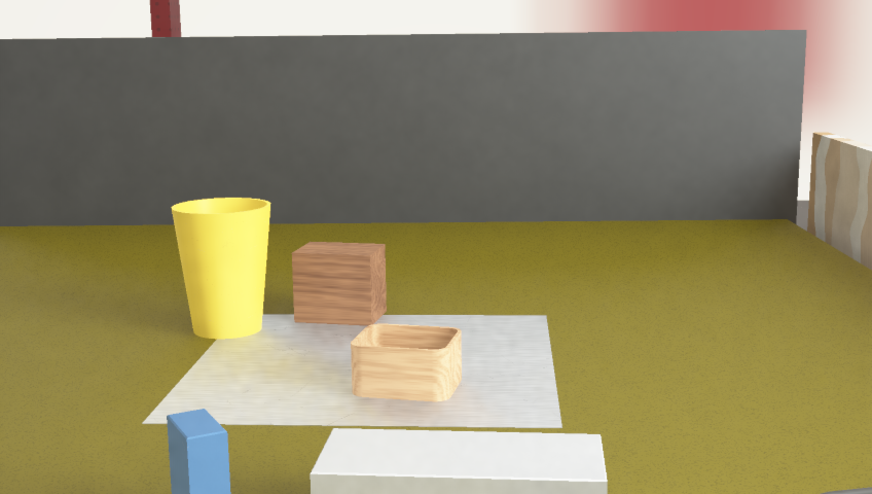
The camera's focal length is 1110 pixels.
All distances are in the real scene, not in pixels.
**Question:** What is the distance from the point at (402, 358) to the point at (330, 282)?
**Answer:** 213mm

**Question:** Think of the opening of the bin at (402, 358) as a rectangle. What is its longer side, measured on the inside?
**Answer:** 68mm

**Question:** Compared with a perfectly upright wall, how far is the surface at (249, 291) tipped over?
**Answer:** 7 deg

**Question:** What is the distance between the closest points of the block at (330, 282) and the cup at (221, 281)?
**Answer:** 23mm

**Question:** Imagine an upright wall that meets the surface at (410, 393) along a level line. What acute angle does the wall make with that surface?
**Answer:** 0 deg

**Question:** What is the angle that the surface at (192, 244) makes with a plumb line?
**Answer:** 7 deg

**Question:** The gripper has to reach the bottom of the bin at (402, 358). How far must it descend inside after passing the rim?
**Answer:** 35mm

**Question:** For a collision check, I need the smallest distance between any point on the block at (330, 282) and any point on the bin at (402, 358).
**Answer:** 128mm

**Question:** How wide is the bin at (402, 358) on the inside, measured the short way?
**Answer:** 56mm

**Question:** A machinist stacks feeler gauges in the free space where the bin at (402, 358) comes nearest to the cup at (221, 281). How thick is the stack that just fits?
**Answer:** 148mm

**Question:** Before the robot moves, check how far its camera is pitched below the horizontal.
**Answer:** 12 deg

